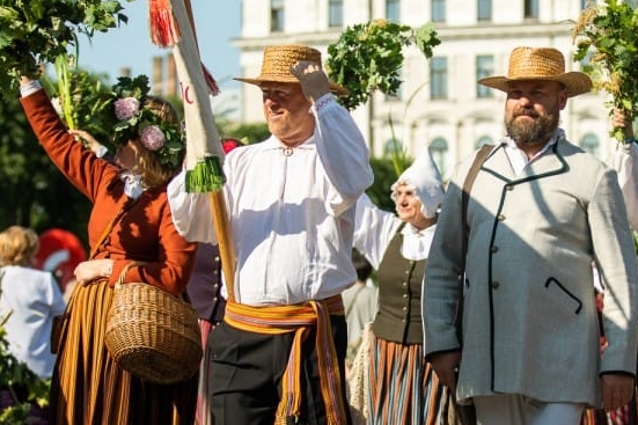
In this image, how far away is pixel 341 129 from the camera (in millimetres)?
7605

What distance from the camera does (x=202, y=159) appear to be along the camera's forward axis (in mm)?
7545

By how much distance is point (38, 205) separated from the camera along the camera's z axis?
55.5 m

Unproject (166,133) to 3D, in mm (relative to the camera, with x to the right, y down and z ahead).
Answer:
(-657, -339, 8458)

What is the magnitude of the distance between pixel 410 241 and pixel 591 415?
2991 mm

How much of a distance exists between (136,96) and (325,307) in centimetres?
143

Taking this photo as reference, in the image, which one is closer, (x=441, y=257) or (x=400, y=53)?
(x=441, y=257)

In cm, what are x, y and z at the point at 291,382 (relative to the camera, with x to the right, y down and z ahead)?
(-11, 66, 763)

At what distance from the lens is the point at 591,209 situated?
293 inches

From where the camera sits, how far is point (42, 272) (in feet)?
49.6

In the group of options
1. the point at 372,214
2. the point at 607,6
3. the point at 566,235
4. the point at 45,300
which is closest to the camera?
the point at 566,235

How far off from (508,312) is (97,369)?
1.76 meters

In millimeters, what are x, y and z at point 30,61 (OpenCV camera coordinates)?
(-1223, -639, 8374)

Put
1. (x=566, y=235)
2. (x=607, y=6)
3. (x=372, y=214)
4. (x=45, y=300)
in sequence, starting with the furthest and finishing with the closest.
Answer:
1. (x=45, y=300)
2. (x=372, y=214)
3. (x=607, y=6)
4. (x=566, y=235)

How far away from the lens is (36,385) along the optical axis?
13.5 metres

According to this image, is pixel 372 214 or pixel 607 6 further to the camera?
pixel 372 214

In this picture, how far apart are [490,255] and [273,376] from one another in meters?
0.99

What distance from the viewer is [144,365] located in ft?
25.6

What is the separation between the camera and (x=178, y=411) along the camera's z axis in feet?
26.7

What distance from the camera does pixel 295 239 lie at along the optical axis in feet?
25.4

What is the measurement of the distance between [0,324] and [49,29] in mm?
5365

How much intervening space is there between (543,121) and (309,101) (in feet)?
3.28
